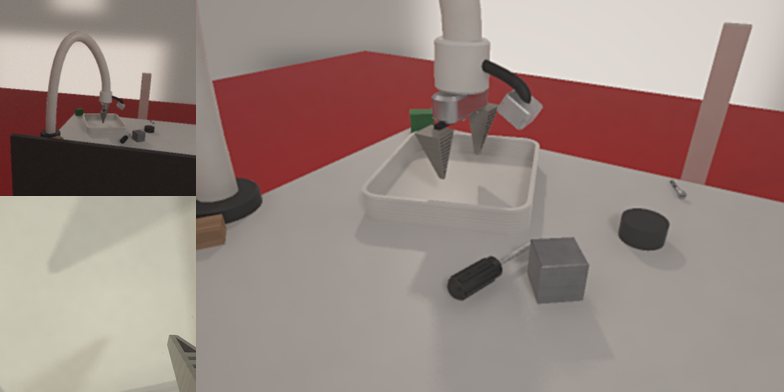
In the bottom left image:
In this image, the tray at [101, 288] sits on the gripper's right.
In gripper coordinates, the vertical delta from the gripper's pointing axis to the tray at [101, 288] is 1 cm up.
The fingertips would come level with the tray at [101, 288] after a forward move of 3 cm.
